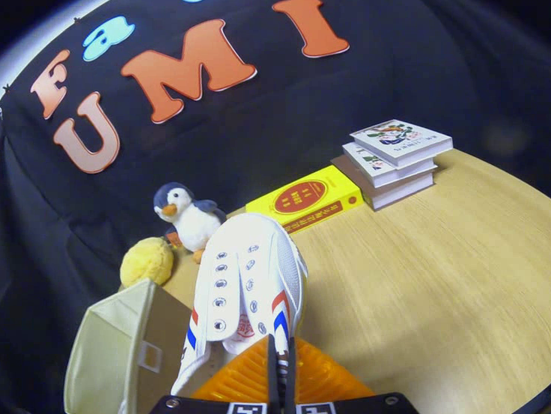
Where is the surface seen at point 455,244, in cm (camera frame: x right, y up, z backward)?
(28.5, -5.8, -30.9)

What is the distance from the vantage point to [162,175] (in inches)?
31.29

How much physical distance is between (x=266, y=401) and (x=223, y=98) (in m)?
0.777

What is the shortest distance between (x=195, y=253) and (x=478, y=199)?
2.162 ft

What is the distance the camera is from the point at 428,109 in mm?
660

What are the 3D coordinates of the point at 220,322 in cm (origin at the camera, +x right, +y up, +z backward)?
(-3.6, -8.3, -13.7)

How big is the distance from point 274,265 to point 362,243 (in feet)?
0.964

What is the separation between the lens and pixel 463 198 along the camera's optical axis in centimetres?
38.1

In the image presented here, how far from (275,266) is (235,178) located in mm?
685

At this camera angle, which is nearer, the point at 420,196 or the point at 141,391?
the point at 141,391

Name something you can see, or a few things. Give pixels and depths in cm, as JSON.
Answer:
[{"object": "wooden table", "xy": [454, 287], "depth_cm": 24.9}, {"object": "plush penguin", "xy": [187, 216], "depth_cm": 57.1}, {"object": "yellow book", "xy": [307, 199], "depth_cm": 54.5}, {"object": "yellow ball", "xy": [148, 260], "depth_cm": 55.0}, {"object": "beige fabric storage box", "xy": [111, 352], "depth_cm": 29.1}, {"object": "white canvas shoe", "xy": [247, 287], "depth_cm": 15.8}]

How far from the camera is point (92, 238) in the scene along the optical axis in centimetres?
88.5

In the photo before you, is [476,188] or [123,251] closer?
[476,188]

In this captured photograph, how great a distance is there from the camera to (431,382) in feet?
0.504

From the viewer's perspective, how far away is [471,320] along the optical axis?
0.638 ft

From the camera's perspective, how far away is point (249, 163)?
0.790 metres

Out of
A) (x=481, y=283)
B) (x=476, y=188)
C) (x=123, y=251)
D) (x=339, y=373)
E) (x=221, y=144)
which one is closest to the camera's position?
(x=339, y=373)

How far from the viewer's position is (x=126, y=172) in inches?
30.51
